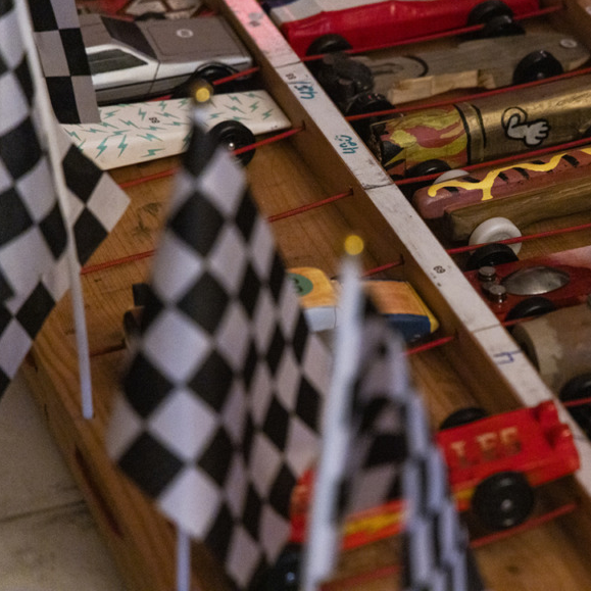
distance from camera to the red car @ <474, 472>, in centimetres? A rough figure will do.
77 centimetres
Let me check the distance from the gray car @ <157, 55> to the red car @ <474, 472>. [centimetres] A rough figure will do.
39 centimetres
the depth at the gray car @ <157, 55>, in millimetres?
1023 millimetres
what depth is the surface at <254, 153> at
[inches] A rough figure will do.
39 inches
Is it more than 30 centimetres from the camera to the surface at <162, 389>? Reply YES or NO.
YES
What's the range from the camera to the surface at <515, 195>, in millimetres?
932 millimetres
